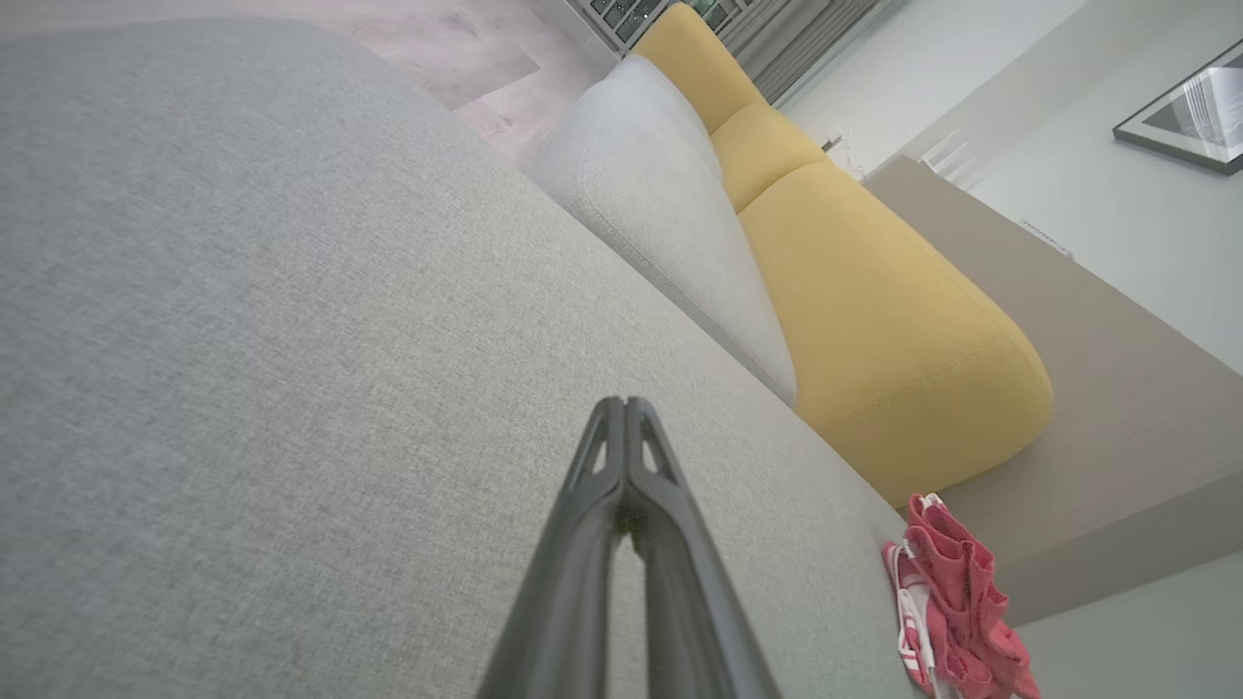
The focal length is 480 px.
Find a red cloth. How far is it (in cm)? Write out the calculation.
Pixel: (977, 647)
Edge pixels: (927, 610), (998, 590)
Size in pixels = √((998 − 927)² + (610 − 590)²) = 74 px
True size ≈ 6.2 cm
Distance = focal length × true size ÷ size in pixels = 480 × 6.2 ÷ 74 = 40.2 cm
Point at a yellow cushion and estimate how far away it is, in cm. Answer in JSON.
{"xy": [925, 391], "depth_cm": 77.1}
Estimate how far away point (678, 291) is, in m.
0.693
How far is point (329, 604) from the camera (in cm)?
14.5
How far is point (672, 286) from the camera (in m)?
0.689
